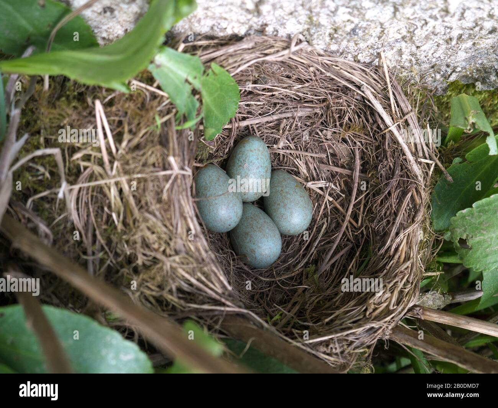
In this picture, how far from the camera is the green leaf at x=217, y=100? A rough figure will do.

Roughly 21 cm.

What's the distance from my viewpoint to the blue speckled egg at x=217, y=199? A rough figure will do.

Roughly 23 cm.

Relative to the camera, is the spot at pixel x=116, y=63 nearer than the spot at pixel x=366, y=69?

Yes.

For this image, determine the depth of the spot at pixel x=310, y=299. A rough figure will do.

Roughly 24 cm.

What depth would a depth sensor at the camera report for the spot at pixel x=488, y=91? A rough figure will do.

Roughly 26 cm.

Straight-line distance, the blue speckled egg at x=217, y=199 to the green leaf at x=217, y=100? A rough figure will do.

Roughly 4 cm.

